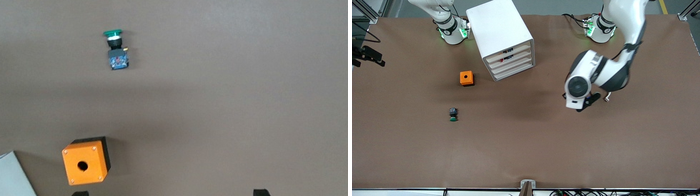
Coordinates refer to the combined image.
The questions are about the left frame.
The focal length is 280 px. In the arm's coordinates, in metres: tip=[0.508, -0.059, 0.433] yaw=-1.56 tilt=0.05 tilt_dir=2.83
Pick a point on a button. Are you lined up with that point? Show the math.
Button: at (115, 50)
Where the gripper would land: (186, 89)
Error right in the image ≈ -0.143 m
Error up in the image ≈ 0.084 m
Image right, in the arm's axes = (cos(yaw), sin(yaw)) = (cos(-1.56), sin(-1.56)) = (0.011, -1.000)
Image up, in the arm's axes = (-sin(yaw), cos(yaw)) = (1.000, 0.011)
Move = error right × image right + error up × image up = -0.143 × (0.011, -1.000) + 0.084 × (1.000, 0.011) = (0.082, 0.144) m
Target = tip + move = (0.508, -0.059) + (0.082, 0.144) = (0.590, 0.085) m
Distance to move = √(0.082² + 0.144²) = 0.166 m
Lined up (within 0.02 m)? 0.166 ≥ 0.02, so no
